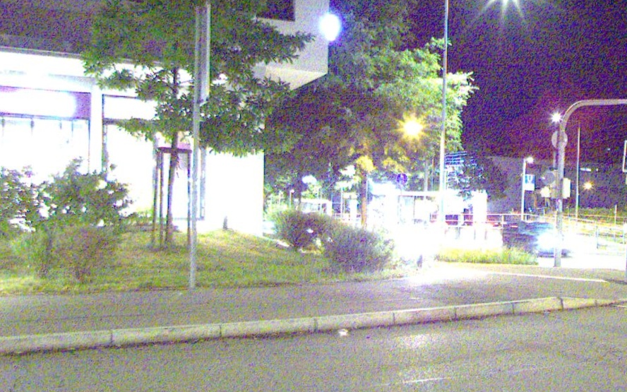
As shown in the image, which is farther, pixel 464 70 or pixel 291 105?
pixel 291 105

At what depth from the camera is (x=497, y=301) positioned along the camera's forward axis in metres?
9.51

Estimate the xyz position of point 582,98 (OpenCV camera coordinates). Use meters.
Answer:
(8.69, -3.04, 21.65)

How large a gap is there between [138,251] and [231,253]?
1740mm

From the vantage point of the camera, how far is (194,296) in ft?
29.1

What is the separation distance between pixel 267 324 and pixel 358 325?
106cm

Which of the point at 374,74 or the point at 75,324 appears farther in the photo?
the point at 374,74

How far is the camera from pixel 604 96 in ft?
72.2

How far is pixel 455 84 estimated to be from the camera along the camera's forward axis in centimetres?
3479

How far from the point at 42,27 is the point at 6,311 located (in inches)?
559

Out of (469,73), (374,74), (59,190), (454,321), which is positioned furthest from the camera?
(374,74)

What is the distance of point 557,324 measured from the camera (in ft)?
27.1

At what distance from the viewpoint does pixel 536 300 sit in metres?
9.96

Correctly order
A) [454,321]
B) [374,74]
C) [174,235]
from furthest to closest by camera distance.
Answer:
[374,74] → [174,235] → [454,321]

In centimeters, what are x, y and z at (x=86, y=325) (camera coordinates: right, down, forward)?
(-220, 123, 718)

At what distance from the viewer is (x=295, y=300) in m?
8.82

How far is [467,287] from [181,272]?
4.25 m

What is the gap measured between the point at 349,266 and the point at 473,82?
24.6 meters

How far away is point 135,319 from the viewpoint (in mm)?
7526

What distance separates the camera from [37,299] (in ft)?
27.6

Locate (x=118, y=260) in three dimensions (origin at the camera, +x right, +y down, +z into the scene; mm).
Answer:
(-3250, 1059, 12359)

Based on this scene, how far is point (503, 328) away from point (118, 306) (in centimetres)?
439

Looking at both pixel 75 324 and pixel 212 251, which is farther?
pixel 212 251
